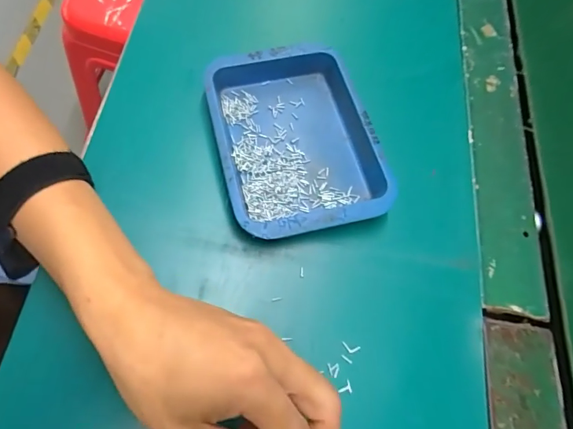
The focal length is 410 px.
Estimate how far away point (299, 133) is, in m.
0.312
